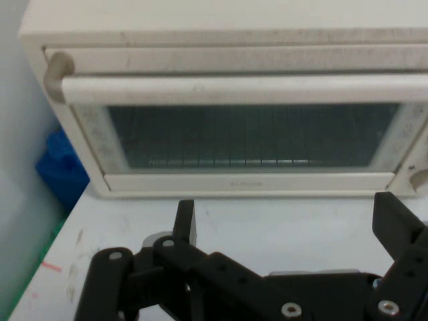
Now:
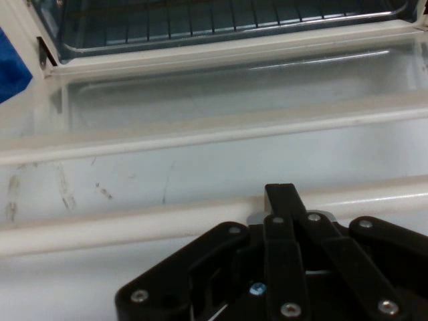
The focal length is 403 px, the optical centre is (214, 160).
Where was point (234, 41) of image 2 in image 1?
[227, 174]
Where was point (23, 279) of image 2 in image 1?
out of view
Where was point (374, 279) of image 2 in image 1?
on the gripper
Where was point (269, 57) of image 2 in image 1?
[251, 187]
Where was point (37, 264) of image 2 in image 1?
out of view
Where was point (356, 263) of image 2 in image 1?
on the gripper
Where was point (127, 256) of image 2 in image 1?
out of view
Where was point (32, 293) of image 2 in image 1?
out of view
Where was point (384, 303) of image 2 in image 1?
on the gripper
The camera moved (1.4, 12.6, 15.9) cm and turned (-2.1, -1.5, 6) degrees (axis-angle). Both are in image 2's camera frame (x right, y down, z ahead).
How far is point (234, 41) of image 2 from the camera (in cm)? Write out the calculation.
Match in image 1: (227, 174)
Lens distortion: small
With the camera's turn undone = (227, 174) rotated by (2.1, 1.5, -6) degrees = (238, 157)
Shift in y = 157 − 41 = 116 px
Pixels from centre = 157 − 160 = -3 px
Depth = (focal length × move down − pixels from centre × move ahead) ÷ shift = (403 × 12.6 − (-3) × 15.9) ÷ 116 = (5077.8 − (-47.7)) ÷ 116 = 5125.5 ÷ 116 = 44.2 cm
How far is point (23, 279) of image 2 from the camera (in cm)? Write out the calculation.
Match in image 1: out of view, so can't triangulate
Depth by eye ≈ 36.6 cm
